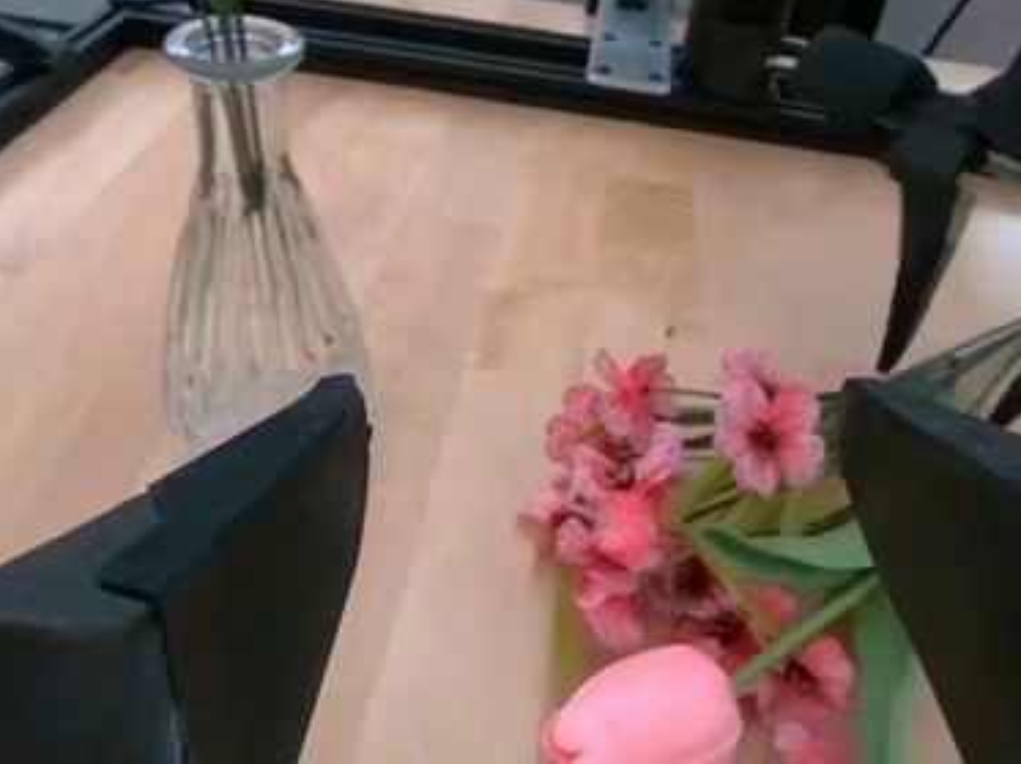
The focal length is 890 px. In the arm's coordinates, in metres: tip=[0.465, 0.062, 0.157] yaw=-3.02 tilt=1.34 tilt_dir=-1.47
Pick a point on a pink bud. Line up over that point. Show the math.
Pink bud: at (641, 707)
Spot straight below the gripper: below the image
Error right in the image ≈ 0.029 m
Error up in the image ≈ 0.040 m
Image right, in the arm's axes = (cos(yaw), sin(yaw)) = (cos(-3.02), sin(-3.02)) = (-0.993, -0.121)
Image up, in the arm's axes = (-sin(yaw), cos(yaw)) = (0.121, -0.993)
Move = error right × image right + error up × image up = 0.029 × (-0.993, -0.121) + 0.040 × (0.121, -0.993) = (-0.024, -0.043) m
Goal = tip + move = (0.465, 0.062) + (-0.024, -0.043) = (0.441, 0.019) m
Length of the move = √((-0.024)² + (-0.043)²) = 0.049 m
Lined up already (within 0.02 m)? 0.049 ≥ 0.02, so no
